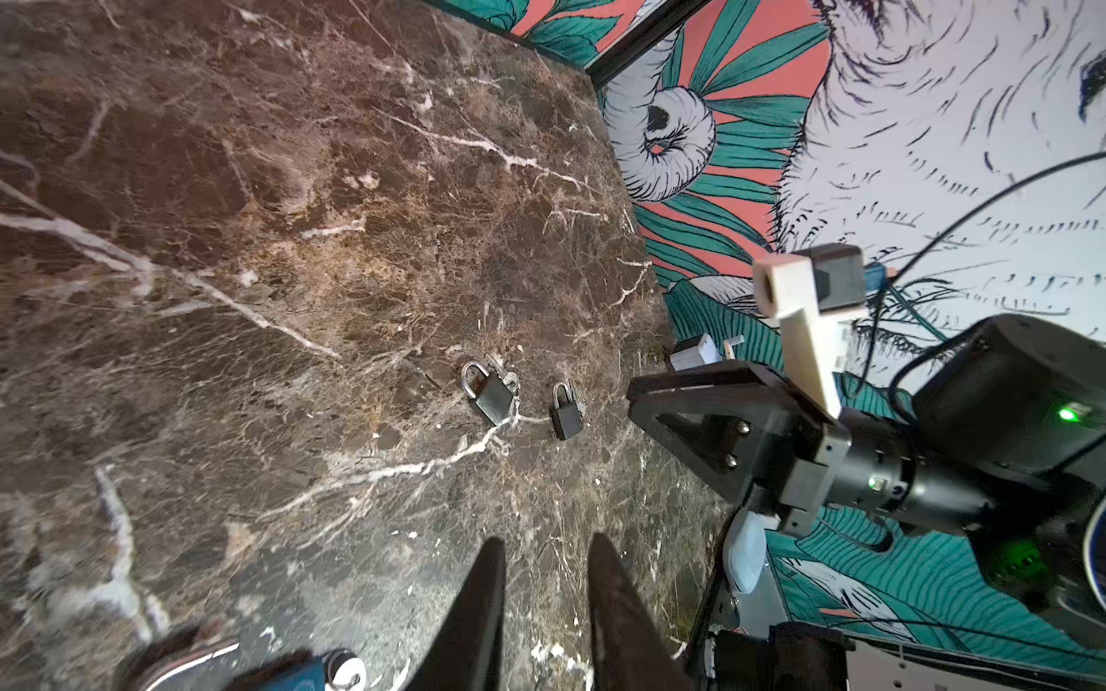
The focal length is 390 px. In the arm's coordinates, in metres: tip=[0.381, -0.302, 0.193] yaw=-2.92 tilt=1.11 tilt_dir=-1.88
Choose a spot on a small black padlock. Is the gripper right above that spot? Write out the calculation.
Small black padlock: pixel (566, 411)
Going straight down, the gripper lands at: (297, 537)
Gap right in the image ≈ 0.209 m
Gap up in the image ≈ 0.095 m
Image right, in the arm's axes = (cos(yaw), sin(yaw)) = (cos(-2.92), sin(-2.92)) = (-0.976, -0.220)
Image up, in the arm's axes = (-sin(yaw), cos(yaw)) = (0.220, -0.976)
Move = gap right × image right + gap up × image up = 0.209 × (-0.976, -0.220) + 0.095 × (0.220, -0.976) = (-0.183, -0.139) m
Target = tip + move = (0.381, -0.302) + (-0.183, -0.139) = (0.198, -0.441) m
Distance to move = √((-0.183)² + (-0.139)²) = 0.230 m
Lined up (within 0.02 m)? 0.230 ≥ 0.02, so no
